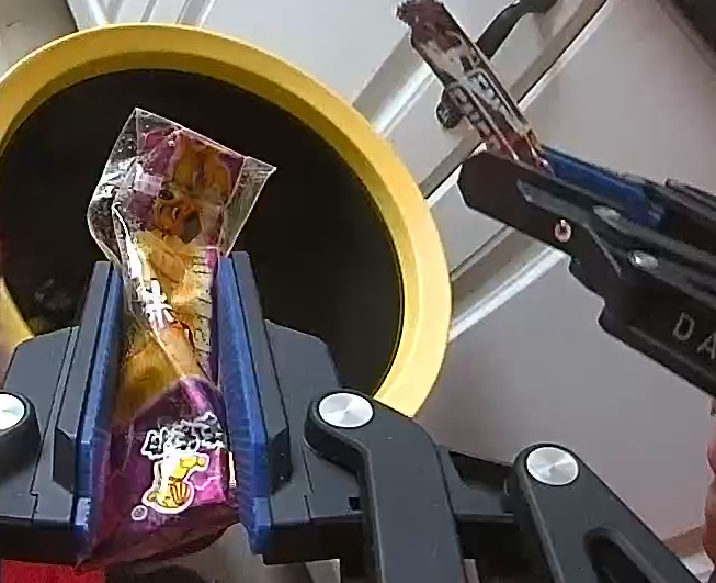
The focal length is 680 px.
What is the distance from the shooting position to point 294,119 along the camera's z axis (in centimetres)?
41.8

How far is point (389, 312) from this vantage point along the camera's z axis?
40.1cm

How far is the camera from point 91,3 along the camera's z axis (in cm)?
81.4

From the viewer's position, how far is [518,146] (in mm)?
205

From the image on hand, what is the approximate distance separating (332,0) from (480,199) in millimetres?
361

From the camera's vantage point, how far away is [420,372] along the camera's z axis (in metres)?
0.350

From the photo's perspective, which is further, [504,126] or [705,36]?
[705,36]

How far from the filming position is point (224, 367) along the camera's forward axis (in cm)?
10.2

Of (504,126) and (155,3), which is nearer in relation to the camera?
(504,126)

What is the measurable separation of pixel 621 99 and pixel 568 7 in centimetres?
6.2

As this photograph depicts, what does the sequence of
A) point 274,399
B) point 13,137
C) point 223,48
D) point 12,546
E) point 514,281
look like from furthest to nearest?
point 514,281 > point 223,48 > point 13,137 > point 274,399 > point 12,546

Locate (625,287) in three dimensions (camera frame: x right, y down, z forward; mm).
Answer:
(62, 2, 147)

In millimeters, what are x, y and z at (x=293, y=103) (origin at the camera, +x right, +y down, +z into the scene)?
(-39, -117, 411)

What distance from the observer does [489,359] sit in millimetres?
475

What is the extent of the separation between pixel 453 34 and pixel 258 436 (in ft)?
0.530

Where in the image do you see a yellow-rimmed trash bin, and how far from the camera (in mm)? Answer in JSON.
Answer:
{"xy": [324, 213], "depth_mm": 444}

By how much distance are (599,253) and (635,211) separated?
59 millimetres

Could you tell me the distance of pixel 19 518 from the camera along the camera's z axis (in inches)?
2.53
